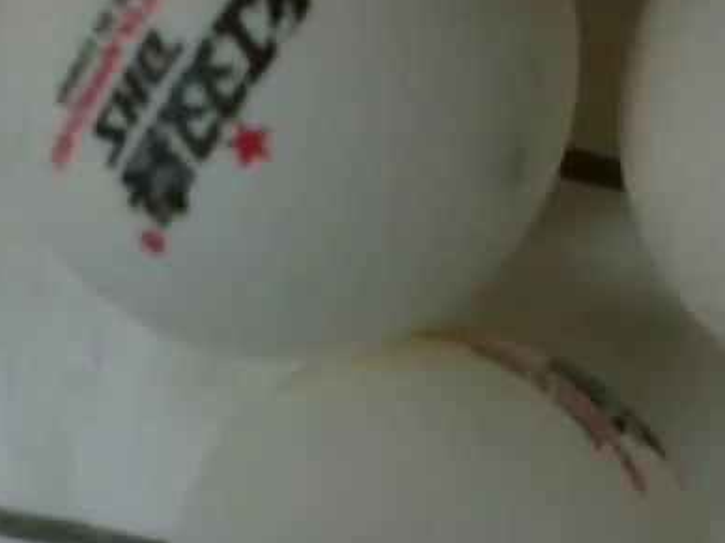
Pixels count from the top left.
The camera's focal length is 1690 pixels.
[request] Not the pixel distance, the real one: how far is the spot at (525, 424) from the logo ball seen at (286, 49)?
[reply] 1.2 in
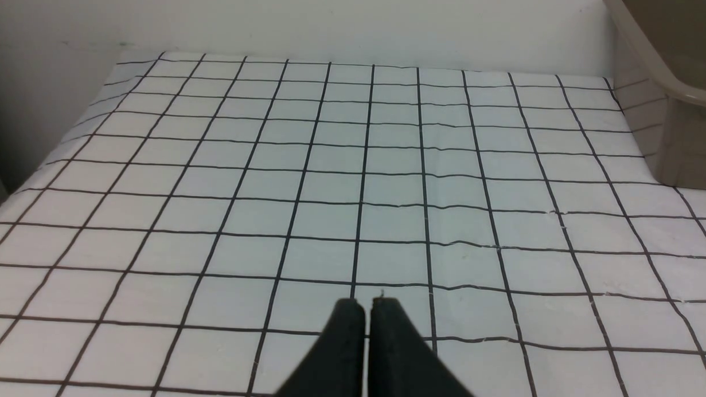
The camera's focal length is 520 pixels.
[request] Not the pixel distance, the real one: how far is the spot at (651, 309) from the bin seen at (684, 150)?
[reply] 5.3 in
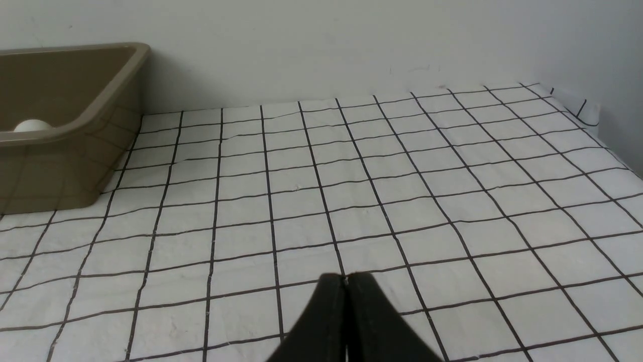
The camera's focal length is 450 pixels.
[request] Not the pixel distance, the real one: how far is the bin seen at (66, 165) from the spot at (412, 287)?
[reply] 11.6 in
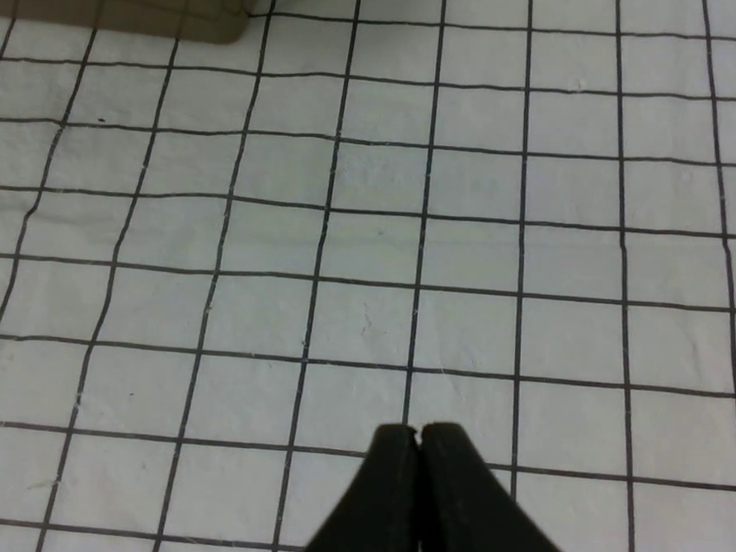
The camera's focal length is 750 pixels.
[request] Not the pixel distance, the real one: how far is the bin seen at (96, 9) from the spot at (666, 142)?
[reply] 12.4 in
